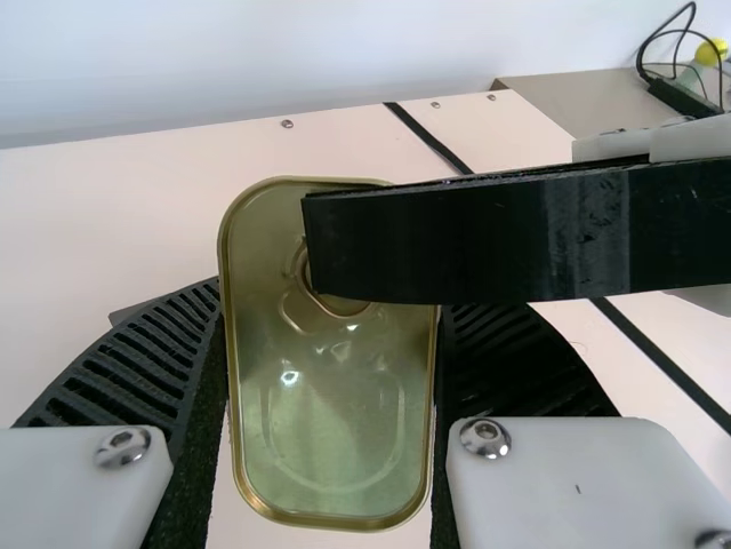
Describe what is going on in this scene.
A wrist or gripper camera looks over a pale table at a shiny, gold-toned metal container with rounded corners, positioned between two black ribbed fingers. A wide black strip-like piece reaches in from the right and partly covers the container. Behind the table is a plain pale wall, with a black cable and something yellow in the far corner.
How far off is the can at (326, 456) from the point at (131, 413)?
5.3 cm
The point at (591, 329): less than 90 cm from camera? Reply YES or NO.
YES
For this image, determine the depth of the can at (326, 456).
The camera is 11.5 cm from the can at (326, 456).
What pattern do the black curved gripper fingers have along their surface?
They have rows of parallel slots with thin ribs between them.
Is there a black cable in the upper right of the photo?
Yes, there is.
